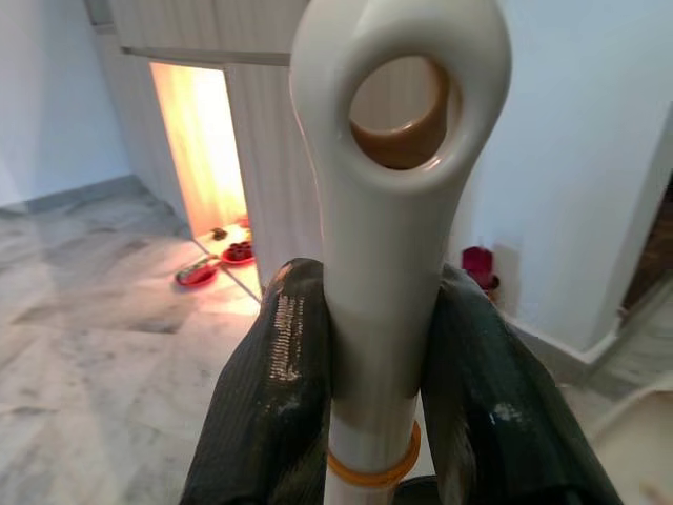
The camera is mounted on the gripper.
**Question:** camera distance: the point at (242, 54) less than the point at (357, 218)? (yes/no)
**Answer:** no

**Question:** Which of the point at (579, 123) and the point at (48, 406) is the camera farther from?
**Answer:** the point at (48, 406)

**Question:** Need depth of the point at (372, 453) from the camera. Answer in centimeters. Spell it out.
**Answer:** ten centimetres

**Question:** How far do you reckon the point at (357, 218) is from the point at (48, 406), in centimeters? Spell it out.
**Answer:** one hundred twenty-five centimetres

